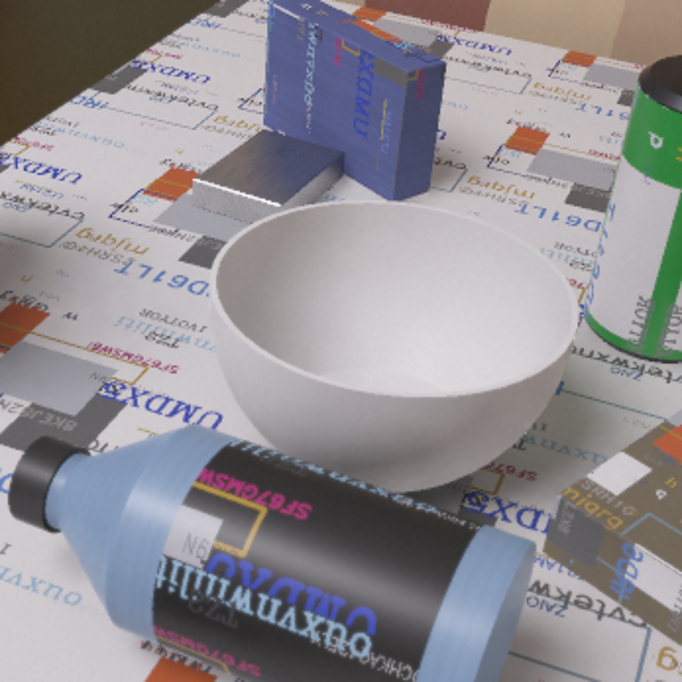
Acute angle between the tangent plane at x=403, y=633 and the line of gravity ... 40 deg
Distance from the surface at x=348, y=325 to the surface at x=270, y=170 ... 0.16 m
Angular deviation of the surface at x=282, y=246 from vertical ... 5 deg
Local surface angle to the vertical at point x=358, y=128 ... 0 deg
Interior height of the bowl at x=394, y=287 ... 0.07 m
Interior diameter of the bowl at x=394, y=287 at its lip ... 0.13 m
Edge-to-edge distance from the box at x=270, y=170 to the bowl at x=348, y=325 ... 0.11 m
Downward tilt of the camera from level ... 34 deg
